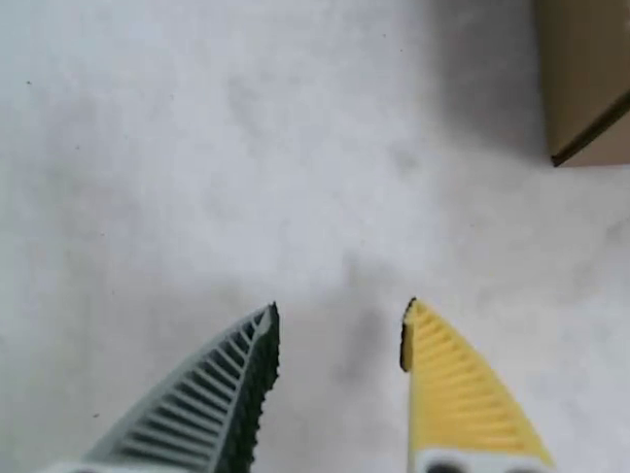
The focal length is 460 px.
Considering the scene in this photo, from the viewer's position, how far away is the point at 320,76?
15.7 cm

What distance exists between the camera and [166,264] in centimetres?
15.1

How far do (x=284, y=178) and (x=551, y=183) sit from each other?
0.269ft

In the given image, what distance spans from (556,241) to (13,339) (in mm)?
175

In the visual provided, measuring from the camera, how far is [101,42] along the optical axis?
170 mm

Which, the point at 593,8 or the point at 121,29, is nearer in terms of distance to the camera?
the point at 593,8

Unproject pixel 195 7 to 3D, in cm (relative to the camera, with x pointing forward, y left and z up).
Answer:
(16.8, 4.3, 8.2)

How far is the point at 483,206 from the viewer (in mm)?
143

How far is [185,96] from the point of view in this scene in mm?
161

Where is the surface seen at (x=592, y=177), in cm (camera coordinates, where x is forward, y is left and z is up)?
(14.1, -8.3, 1.8)

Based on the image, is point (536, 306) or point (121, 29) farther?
point (121, 29)

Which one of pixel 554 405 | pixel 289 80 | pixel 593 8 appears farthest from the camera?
pixel 289 80

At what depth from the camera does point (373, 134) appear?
15.1 centimetres

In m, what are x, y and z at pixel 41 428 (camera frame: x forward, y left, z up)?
(0.147, 0.087, -0.061)

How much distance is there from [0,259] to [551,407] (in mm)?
180

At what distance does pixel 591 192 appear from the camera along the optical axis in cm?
14.0

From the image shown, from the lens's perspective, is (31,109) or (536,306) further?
(31,109)

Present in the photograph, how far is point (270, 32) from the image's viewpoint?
16.2 cm

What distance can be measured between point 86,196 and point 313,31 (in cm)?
9.6

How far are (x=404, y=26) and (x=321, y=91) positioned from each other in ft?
0.115

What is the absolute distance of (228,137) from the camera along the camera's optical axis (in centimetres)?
15.6

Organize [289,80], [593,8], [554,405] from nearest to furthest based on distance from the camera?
[593,8] → [554,405] → [289,80]

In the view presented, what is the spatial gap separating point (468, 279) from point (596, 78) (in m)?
0.061
